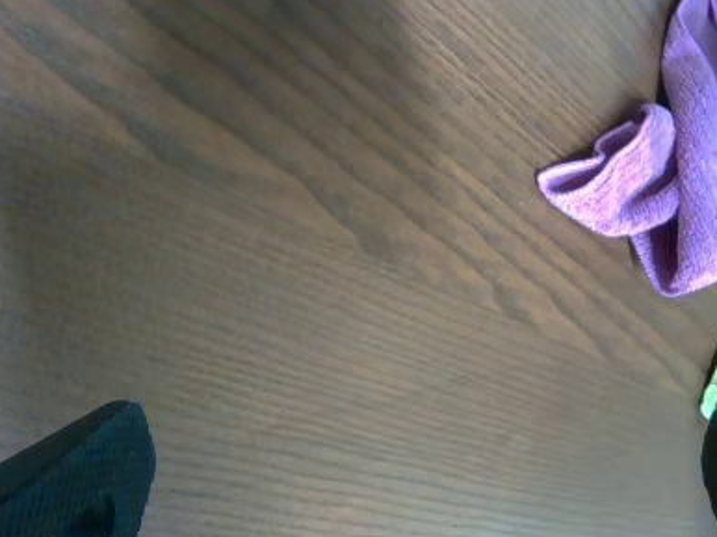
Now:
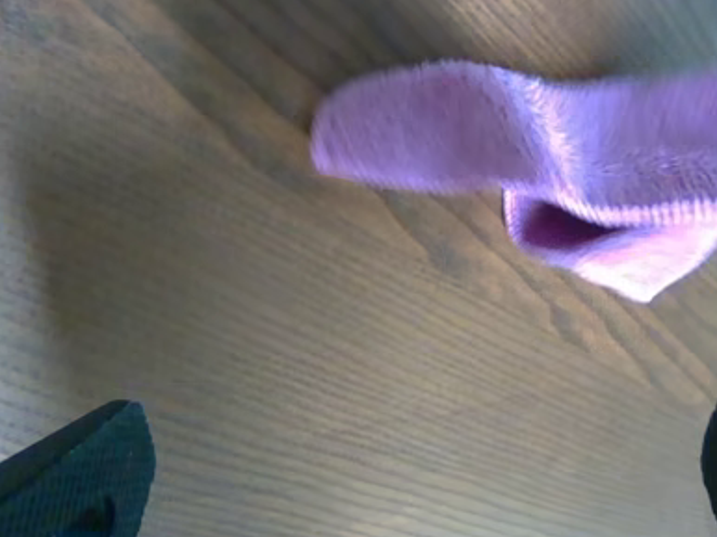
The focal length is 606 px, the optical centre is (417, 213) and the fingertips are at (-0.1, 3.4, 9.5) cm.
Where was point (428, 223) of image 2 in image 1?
[356, 208]
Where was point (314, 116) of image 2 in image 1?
[225, 103]
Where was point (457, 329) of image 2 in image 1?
[395, 314]
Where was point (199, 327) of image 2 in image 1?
[111, 330]
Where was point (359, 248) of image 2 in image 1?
[284, 238]
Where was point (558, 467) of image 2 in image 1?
[511, 445]
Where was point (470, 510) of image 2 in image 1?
[421, 495]
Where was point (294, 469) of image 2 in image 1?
[227, 468]
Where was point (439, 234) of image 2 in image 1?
[369, 218]
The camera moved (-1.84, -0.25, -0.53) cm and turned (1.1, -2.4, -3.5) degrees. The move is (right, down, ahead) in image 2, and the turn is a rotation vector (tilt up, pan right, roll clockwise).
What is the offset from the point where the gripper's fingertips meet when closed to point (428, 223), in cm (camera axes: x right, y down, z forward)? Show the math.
In image 1: (356, 208)
Lens distortion: small
Without the rotation = (356, 208) rotated by (-1.1, 2.4, 3.5) degrees = (382, 217)
Disparity in x = 382 − 428 = -46 px
Pixels from centre = 382 − 417 = -35 px
Depth = (focal length × move right − pixels from centre × move ahead) / disparity = (606 × (-1.84) − (-35) × (-0.53)) / (-46) = (-1115.04 − 18.55) / (-46) = -1133.59 / (-46) = 24.6 cm
Right of the camera = (x − centre x) × depth / focal length = (428 − 417) × 24.6 / 606 = 0.4 cm
Down from the camera = (y − centre y) × depth / focal length = (223 − 213) × 24.6 / 606 = 0.4 cm
Offset = (right, down, depth) − fingertips = (0.4, 0.4, 24.6) − (-0.1, 3.4, 9.5) = (0.5, -3.0, 15.1) cm
Would closing now pinch that exact spot? no
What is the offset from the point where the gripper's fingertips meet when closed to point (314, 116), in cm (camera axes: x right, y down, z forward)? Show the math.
In image 1: (225, 103)
Lens distortion: small
Without the rotation = (225, 103) rotated by (-1.1, 2.4, 3.5) degrees = (260, 106)
Disparity in x = 260 − 314 = -54 px
Pixels from centre = 260 − 417 = -157 px
Depth = (focal length × move right − pixels from centre × move ahead) / disparity = (606 × (-1.84) − (-157) × (-0.53)) / (-54) = (-1115.04 − 83.21) / (-54) = -1198.25 / (-54) = 22.2 cm
Right of the camera = (x − centre x) × depth / focal length = (314 − 417) × 22.2 / 606 = -3.8 cm
Down from the camera = (y − centre y) × depth / focal length = (116 − 213) × 22.2 / 606 = -3.6 cm
Offset = (right, down, depth) − fingertips = (-3.8, -3.6, 22.2) − (-0.1, 3.4, 9.5) = (-3.7, -7.0, 12.7) cm
Would closing now pinch that exact spot? no
